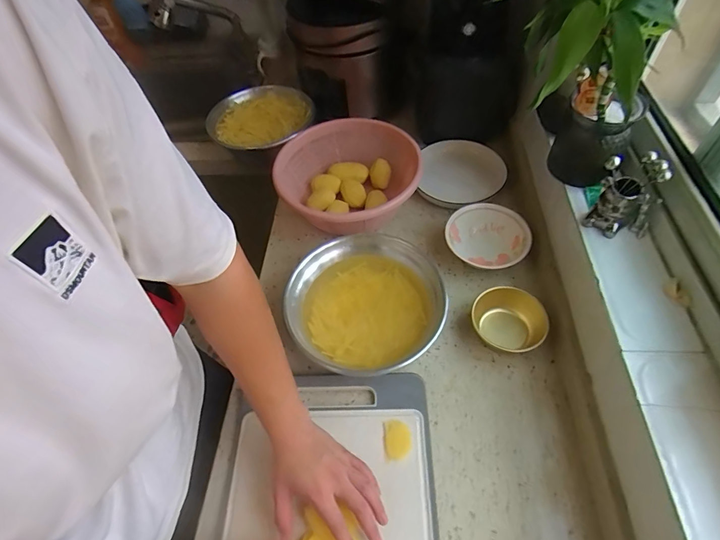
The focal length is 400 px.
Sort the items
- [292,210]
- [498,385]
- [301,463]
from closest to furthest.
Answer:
[301,463], [498,385], [292,210]

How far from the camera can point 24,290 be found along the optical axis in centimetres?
22.8

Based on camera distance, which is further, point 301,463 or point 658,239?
point 658,239

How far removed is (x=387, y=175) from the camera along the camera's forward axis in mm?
868

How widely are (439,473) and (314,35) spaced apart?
893 millimetres

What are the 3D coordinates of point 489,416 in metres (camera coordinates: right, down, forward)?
(0.194, 0.219, 0.594)

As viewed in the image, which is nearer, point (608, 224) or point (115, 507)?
point (115, 507)

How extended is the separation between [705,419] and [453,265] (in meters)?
0.416

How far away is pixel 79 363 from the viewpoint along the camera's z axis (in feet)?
0.912

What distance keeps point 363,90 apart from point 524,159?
0.459 meters

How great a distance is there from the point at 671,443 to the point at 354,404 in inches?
15.52

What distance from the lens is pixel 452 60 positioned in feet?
3.031

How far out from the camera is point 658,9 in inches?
17.14

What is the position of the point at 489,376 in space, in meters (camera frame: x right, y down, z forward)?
(0.206, 0.169, 0.631)

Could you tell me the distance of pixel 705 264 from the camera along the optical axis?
49.7 cm

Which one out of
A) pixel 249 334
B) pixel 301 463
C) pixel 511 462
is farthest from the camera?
pixel 511 462

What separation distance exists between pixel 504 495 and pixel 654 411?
0.215 meters

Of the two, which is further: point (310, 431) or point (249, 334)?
point (310, 431)

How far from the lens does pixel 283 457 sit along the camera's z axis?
49.1cm

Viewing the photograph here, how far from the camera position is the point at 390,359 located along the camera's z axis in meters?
0.612

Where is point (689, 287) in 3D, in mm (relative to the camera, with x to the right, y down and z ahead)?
(429, 23, 518)

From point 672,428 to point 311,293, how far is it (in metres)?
0.513

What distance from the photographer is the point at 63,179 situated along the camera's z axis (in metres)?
0.232
